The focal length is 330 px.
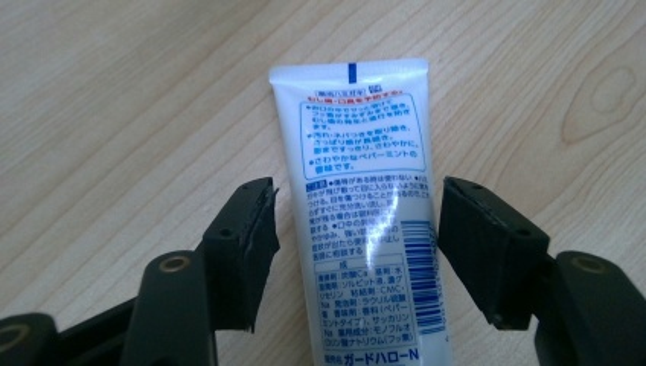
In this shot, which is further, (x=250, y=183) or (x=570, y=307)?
(x=250, y=183)

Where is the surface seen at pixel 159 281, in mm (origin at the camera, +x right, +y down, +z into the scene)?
(-31, 18, 61)

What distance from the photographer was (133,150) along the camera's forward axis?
13.1cm

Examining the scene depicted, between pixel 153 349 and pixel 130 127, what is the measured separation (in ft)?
0.362

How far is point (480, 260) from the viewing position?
0.079m

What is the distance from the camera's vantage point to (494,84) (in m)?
0.136

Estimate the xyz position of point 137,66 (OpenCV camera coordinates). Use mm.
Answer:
(-77, -49, 137)

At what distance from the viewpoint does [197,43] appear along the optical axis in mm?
138

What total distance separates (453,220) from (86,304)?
13.1 centimetres

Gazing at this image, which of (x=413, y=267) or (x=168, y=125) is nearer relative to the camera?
(x=413, y=267)

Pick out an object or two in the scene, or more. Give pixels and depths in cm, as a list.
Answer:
- toothpaste tube (364, 229): 9.9 cm
- wooden table (115, 98): 13.4 cm

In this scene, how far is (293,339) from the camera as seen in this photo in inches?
4.71

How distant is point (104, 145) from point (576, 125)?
19.1 centimetres

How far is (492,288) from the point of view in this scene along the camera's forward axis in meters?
0.074

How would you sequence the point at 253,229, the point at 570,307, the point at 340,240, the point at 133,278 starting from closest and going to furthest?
the point at 570,307 < the point at 253,229 < the point at 340,240 < the point at 133,278

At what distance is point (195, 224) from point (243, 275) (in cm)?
6.5

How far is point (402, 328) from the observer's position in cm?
8.9

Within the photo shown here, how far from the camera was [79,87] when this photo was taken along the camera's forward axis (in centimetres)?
13.5
